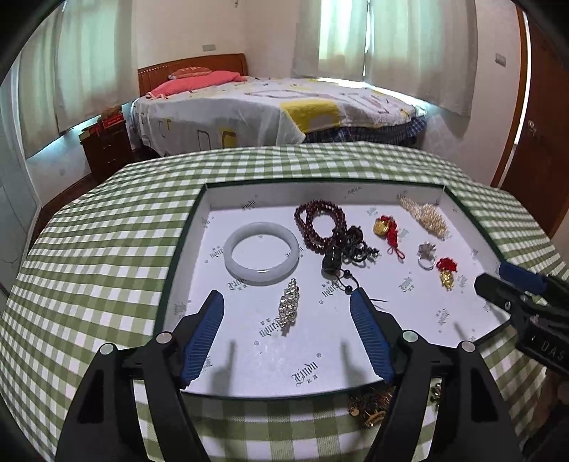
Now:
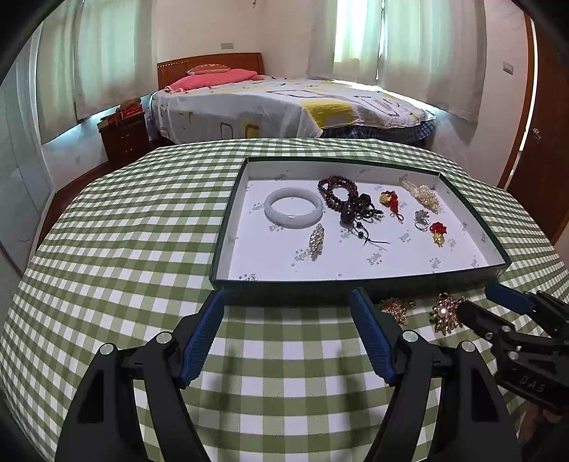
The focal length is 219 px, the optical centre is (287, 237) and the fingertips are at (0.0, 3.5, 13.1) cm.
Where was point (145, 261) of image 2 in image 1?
[105, 300]
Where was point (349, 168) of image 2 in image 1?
[335, 188]
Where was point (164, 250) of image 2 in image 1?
[123, 287]
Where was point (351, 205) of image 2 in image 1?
[336, 246]
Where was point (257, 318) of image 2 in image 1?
[215, 412]
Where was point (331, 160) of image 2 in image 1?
[313, 179]
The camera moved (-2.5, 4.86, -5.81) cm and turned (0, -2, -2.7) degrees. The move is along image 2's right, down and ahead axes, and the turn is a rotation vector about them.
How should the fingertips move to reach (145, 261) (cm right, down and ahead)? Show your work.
Match in image 1: (105, 300)
Lens distortion: too large to triangulate
Depth by eye ≈ 19.7 cm
Right of the camera ≈ -15.2 cm
Down from the camera ≈ 2.5 cm
From the fingertips = (right, down, depth) − fingertips = (-15.2, 2.5, 19.7) − (0.0, 3.5, 13.1) = (-15.2, -1.0, 6.6) cm
Would closing now pinch that exact spot? no
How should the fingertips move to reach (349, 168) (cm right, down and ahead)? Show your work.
Match in image 1: (335, 188)
Lens distortion: too large to triangulate
Depth by eye ≈ 30.4 cm
Right of the camera ≈ 9.1 cm
Down from the camera ≈ -10.4 cm
From the fingertips = (right, down, depth) − fingertips = (9.1, -10.4, 30.4) − (0.0, 3.5, 13.1) = (9.1, -13.9, 17.3) cm
Would closing now pinch that exact spot? no
